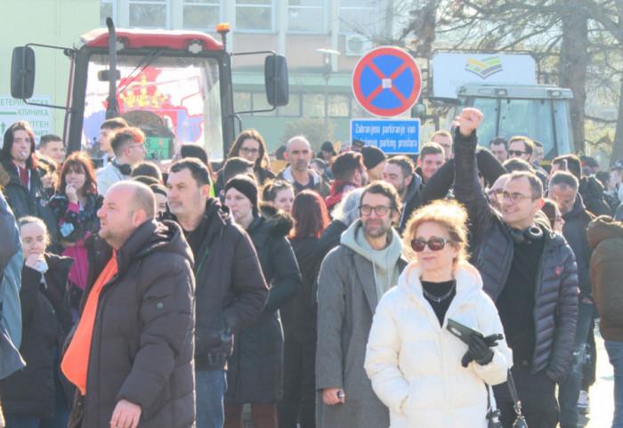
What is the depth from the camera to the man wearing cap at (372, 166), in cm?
1507.6
